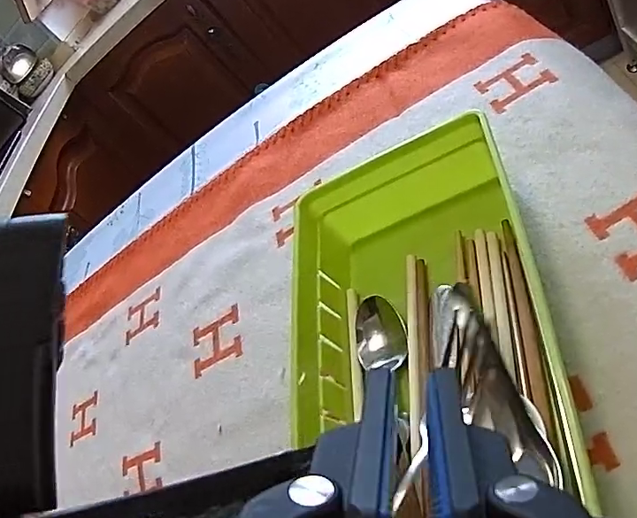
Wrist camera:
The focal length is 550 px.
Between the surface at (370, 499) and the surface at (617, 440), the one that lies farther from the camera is the surface at (617, 440).
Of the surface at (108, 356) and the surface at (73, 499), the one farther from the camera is the surface at (108, 356).
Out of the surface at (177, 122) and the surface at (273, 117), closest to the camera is the surface at (273, 117).
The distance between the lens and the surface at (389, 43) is 0.458 m.
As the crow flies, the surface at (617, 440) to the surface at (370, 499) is 0.153 m.
